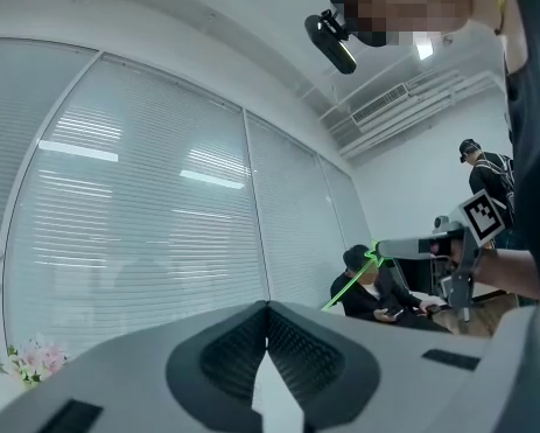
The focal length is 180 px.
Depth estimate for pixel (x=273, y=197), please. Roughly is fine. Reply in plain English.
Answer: That's 4 feet.
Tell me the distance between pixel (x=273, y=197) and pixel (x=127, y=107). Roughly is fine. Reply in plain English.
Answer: It comes to 3 feet.
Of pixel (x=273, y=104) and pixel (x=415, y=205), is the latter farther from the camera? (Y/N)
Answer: Y
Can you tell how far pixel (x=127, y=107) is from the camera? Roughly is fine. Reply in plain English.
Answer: About 2 feet.
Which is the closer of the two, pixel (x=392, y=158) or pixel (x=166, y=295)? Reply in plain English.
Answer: Going with pixel (x=166, y=295).
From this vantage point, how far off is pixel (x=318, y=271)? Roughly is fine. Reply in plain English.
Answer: 4 feet.
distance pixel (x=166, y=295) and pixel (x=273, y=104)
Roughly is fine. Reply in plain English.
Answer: Around 6 feet.
